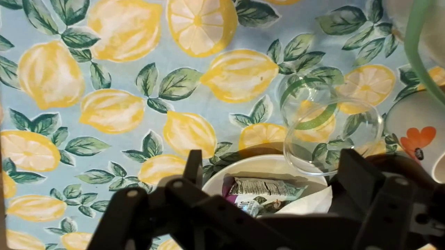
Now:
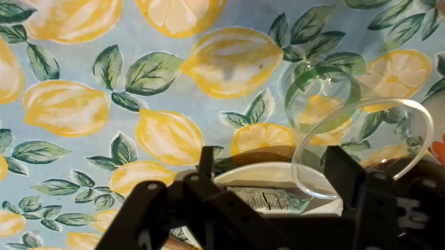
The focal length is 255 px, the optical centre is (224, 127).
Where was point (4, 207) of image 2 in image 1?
[51, 193]
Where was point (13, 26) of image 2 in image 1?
[82, 50]
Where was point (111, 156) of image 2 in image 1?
[142, 150]
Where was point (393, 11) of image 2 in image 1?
[360, 37]
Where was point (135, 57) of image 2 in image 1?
[167, 71]
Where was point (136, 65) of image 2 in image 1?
[167, 78]
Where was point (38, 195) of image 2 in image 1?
[80, 183]
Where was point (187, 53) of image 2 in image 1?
[206, 68]
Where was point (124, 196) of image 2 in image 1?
[149, 186]
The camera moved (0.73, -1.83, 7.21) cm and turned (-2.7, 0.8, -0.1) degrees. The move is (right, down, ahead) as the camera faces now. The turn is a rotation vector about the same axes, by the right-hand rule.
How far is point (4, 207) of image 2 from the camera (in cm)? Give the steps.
Same point in image 1: (51, 193)
Lens distortion: small
Corrected for the turn = (51, 193) rotated by (2.7, -0.8, 0.1) degrees = (48, 181)
Disparity in x = 48 - 4 = 44 px
Pixels from centre = 48 - 224 = -176 px
Depth = (focal length × move right - pixels from centre × move ahead) / disparity = (255 × 0.73 - (-176) × 7.21) / 44 = (186.15 - (-1268.96)) / 44 = 1455.11 / 44 = 33.1 cm
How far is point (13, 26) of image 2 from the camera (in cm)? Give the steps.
Same point in image 1: (82, 50)
Lens distortion: small
Corrected for the turn = (82, 50) rotated by (2.7, -0.8, 0.1) degrees = (75, 36)
Disparity in x = 75 - 13 = 62 px
Pixels from centre = 75 - 224 = -149 px
Depth = (focal length × move right - pixels from centre × move ahead) / disparity = (255 × 0.73 - (-149) × 7.21) / 62 = (186.15 - (-1074.29)) / 62 = 1260.44 / 62 = 20.3 cm
